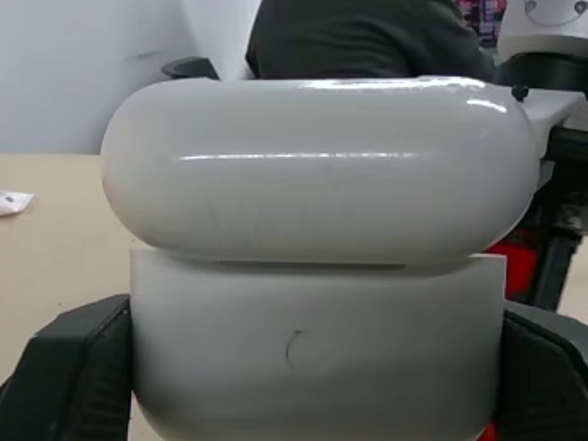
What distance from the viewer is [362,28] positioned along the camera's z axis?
111.0cm

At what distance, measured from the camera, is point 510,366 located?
0.09 metres

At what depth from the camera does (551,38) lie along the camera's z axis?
0.28 meters

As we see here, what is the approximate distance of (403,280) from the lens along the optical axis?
85mm

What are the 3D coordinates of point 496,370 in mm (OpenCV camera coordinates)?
(28, 21, 91)

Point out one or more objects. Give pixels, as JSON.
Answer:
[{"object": "seated person", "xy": [372, 4]}]

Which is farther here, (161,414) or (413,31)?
(413,31)

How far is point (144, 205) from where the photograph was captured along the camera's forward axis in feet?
0.27

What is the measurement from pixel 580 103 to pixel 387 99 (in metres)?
0.20

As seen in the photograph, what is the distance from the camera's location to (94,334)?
0.08 meters

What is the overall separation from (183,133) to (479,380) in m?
0.05

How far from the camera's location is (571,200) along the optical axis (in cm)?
25.9

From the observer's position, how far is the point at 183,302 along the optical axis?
0.284 feet

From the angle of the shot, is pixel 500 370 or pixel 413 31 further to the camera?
pixel 413 31

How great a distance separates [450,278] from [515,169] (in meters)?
0.02

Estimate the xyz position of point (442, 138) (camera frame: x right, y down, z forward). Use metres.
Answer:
(0.018, -0.010, 0.081)

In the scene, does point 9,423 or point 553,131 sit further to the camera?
point 553,131
